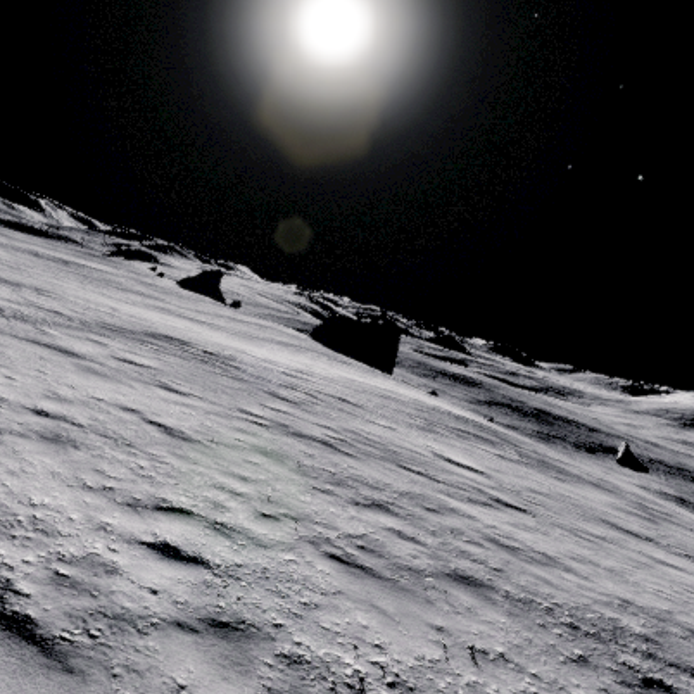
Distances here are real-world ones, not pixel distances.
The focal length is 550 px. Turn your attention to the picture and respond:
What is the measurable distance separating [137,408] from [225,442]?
1878mm

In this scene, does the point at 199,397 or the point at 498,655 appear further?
the point at 199,397

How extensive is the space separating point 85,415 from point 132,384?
3378 millimetres

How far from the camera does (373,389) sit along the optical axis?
102ft

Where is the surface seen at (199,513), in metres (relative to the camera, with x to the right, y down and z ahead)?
(-1.84, 2.03, 6.84)

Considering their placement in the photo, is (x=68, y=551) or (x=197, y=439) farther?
(x=197, y=439)

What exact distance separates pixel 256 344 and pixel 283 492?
3033 cm

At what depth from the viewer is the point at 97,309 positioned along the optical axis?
2851cm

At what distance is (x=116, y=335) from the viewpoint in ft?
65.0

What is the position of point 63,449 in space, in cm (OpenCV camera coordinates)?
(-385, 139, 721)

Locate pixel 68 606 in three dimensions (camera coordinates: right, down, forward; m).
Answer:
(-2.18, 2.01, 4.27)

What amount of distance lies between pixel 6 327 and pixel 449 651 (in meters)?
13.9

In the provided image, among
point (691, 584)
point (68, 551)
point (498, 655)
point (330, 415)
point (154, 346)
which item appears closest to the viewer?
point (68, 551)

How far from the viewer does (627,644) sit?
800 cm

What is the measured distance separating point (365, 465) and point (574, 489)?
11.5 m

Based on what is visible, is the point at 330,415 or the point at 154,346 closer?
the point at 330,415

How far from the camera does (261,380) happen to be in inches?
762

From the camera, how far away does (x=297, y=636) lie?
5.14m

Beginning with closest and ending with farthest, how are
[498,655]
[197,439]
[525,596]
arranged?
[498,655] < [525,596] < [197,439]

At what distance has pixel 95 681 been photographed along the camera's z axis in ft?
12.2

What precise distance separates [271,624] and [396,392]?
95.7 ft

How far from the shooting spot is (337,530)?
7870 mm

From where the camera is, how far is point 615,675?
22.8ft
